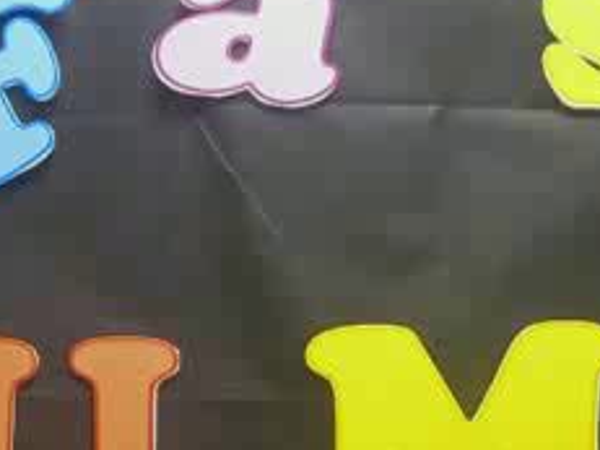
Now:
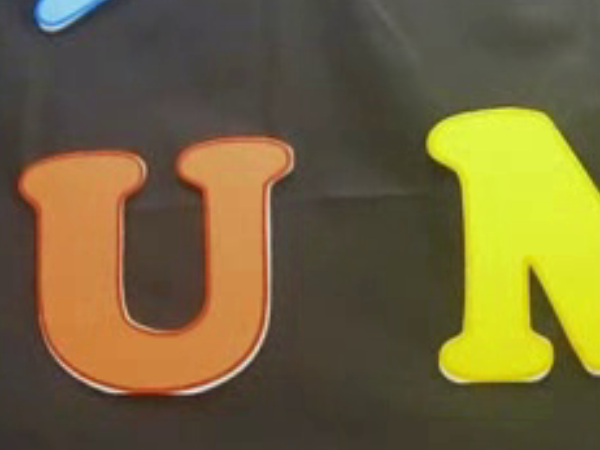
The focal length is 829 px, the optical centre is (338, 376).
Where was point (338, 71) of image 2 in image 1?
[225, 275]
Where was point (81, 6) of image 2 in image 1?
out of view
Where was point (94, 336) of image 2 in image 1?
out of view
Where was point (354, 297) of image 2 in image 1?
out of view
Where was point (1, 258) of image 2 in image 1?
out of view
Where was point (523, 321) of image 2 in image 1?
out of view
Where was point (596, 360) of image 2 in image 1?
out of view
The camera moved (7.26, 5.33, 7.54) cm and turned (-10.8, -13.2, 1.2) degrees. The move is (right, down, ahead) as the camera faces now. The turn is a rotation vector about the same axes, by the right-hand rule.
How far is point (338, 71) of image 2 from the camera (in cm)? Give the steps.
Same point in image 1: (225, 275)
Lens distortion: too large to triangulate
Depth: about 76.1 cm
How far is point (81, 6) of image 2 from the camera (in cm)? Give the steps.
Same point in image 1: out of view, so can't triangulate
Depth: about 80.9 cm
